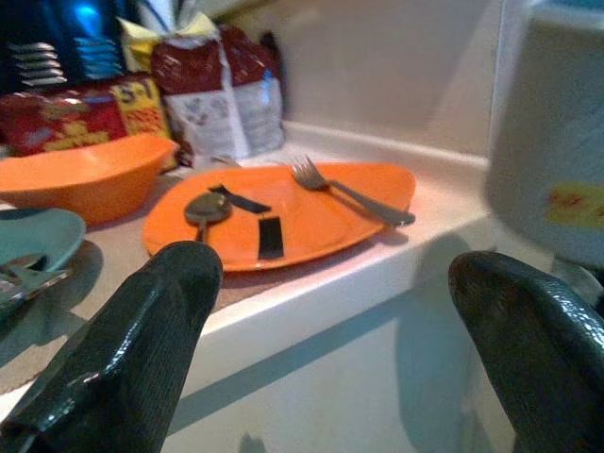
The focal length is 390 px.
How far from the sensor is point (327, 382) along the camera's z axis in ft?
0.94

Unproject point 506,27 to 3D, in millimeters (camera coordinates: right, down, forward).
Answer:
(136, -136, 260)

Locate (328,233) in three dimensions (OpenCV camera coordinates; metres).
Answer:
(0.017, 0.005, 0.280)

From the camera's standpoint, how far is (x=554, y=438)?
65mm

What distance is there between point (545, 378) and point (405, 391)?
30.9cm

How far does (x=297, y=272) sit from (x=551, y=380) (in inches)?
7.26

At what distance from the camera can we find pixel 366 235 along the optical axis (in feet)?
0.83

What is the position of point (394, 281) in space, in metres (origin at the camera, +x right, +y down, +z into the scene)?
(0.060, 0.037, 0.260)

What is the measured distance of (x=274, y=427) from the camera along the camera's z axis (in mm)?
280

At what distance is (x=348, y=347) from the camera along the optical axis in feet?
0.93

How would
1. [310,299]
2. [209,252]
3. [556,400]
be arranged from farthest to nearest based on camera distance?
[310,299] > [209,252] > [556,400]

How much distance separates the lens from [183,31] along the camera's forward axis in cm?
63.6

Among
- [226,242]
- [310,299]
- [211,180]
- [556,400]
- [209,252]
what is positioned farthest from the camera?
[211,180]

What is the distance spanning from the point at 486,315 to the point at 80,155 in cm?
48.7

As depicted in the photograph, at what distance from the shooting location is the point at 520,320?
0.07 meters

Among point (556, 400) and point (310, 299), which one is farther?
point (310, 299)

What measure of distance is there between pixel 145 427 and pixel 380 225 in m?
0.22

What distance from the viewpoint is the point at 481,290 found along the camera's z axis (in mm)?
86

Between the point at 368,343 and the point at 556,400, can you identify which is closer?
the point at 556,400

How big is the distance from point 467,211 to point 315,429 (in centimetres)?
20.8

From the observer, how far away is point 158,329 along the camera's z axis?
0.219 feet

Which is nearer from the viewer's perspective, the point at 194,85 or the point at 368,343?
the point at 368,343

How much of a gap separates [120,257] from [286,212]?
0.445 ft
